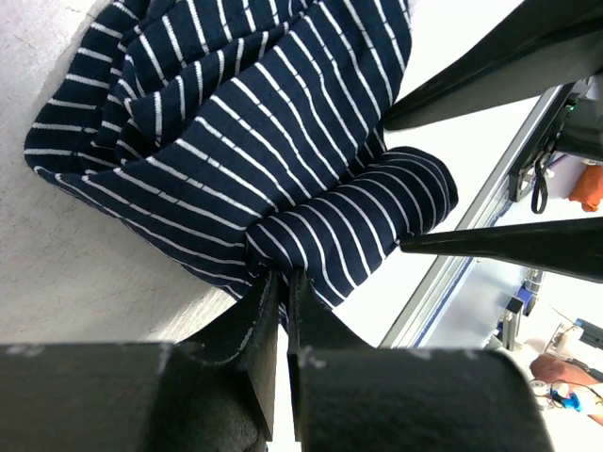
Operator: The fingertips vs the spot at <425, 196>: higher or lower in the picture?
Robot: lower
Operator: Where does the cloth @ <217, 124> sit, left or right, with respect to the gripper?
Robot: left
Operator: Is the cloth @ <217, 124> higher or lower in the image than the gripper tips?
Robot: higher
